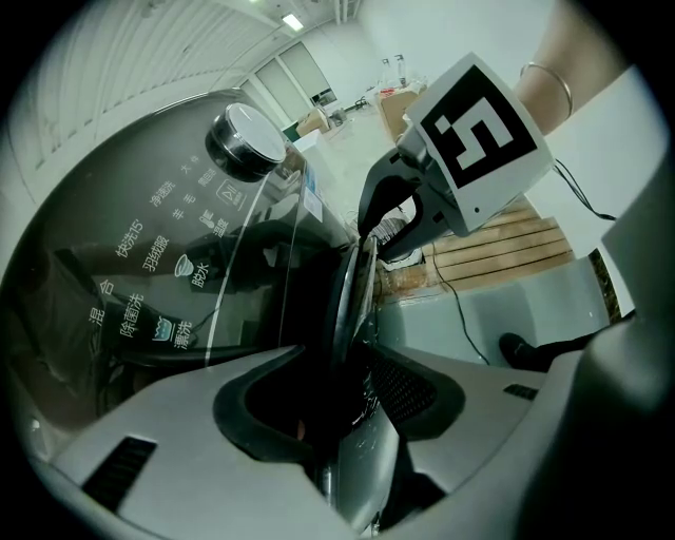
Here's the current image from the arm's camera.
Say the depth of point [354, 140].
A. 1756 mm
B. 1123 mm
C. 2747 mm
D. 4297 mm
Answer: C. 2747 mm
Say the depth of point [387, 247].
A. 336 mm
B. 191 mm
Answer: B. 191 mm
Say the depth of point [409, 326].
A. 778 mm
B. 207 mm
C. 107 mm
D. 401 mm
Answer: A. 778 mm
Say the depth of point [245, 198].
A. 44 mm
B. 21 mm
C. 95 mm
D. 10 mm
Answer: C. 95 mm
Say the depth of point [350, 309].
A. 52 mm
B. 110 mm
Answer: B. 110 mm
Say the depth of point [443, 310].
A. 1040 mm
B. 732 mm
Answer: B. 732 mm
